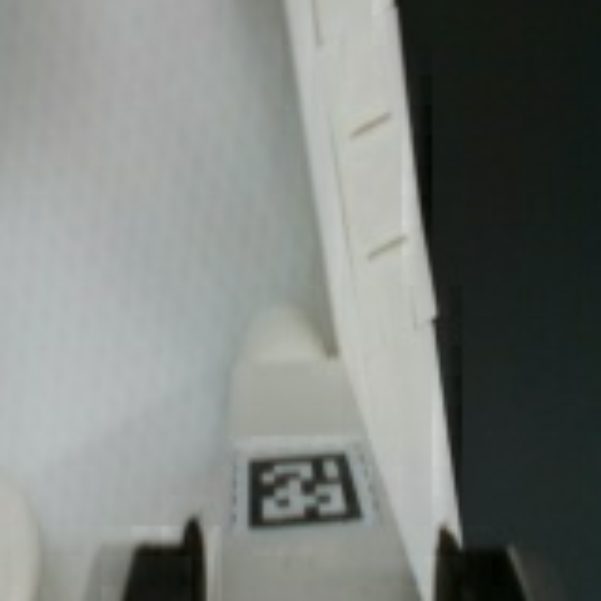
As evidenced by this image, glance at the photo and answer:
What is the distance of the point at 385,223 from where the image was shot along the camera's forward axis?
16.5cm

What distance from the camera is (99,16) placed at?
176 millimetres

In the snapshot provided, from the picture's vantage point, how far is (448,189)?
0.195 m

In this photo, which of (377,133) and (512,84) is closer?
(377,133)

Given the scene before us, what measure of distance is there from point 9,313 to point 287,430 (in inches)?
4.40

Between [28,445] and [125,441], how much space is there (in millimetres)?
31

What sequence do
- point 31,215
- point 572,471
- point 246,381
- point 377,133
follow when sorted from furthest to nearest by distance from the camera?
point 572,471 → point 31,215 → point 377,133 → point 246,381

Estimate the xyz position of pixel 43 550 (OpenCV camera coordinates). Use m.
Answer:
(-0.086, 0.047, 0.198)

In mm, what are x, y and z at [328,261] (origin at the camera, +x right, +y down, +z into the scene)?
(8, -6, 166)

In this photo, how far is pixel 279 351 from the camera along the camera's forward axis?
0.181m

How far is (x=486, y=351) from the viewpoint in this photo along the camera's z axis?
20.5 cm

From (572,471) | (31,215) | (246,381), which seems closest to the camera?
(246,381)

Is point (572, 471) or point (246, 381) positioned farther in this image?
point (572, 471)

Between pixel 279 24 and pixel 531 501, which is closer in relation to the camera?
pixel 279 24

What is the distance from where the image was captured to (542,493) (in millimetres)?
215

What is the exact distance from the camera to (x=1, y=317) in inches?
7.32

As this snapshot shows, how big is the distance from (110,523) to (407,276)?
10.9 cm

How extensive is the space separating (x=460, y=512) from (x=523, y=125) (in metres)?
0.078

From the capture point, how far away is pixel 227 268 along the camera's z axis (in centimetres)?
19.0

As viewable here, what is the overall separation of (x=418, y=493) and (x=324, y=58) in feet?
0.253

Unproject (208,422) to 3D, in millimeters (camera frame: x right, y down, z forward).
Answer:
(-31, 23, 197)

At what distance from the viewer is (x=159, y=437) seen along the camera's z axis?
0.196 metres
